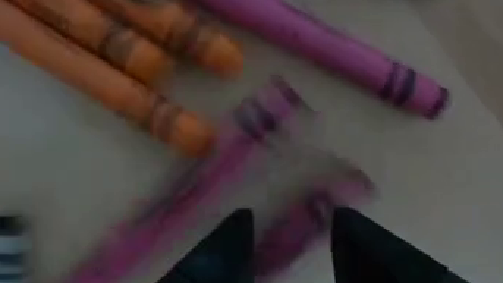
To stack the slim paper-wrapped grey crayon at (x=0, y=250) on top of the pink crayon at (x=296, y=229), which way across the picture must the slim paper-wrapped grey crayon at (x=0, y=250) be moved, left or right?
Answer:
right
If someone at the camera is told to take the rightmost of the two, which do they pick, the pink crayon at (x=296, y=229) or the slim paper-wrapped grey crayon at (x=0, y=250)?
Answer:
the pink crayon
